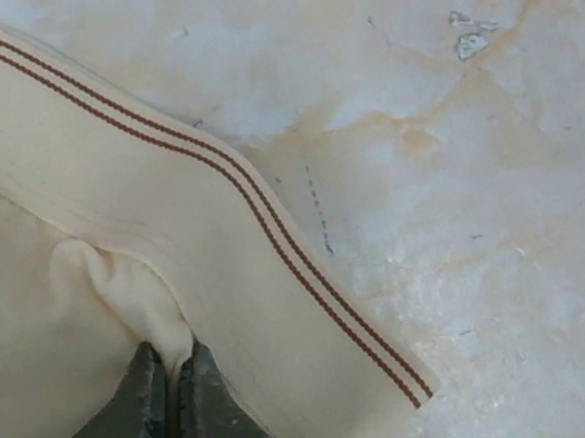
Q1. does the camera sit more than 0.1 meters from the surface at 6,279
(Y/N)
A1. Y

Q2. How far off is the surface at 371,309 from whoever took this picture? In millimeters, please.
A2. 160 millimeters

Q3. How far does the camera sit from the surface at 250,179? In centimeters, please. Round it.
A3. 15 centimeters

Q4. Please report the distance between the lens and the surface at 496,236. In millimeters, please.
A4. 167 millimeters

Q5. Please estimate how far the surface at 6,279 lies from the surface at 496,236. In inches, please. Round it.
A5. 5 inches

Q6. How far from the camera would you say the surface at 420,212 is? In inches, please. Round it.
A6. 6 inches

